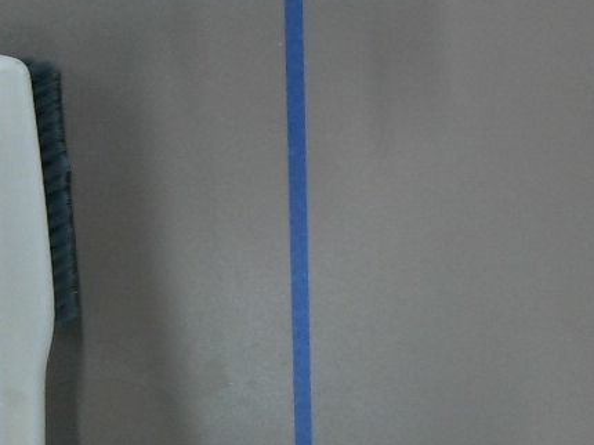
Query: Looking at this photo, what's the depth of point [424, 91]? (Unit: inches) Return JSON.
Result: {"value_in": 13.7}
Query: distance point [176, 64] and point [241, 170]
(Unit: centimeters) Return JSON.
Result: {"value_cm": 6.7}
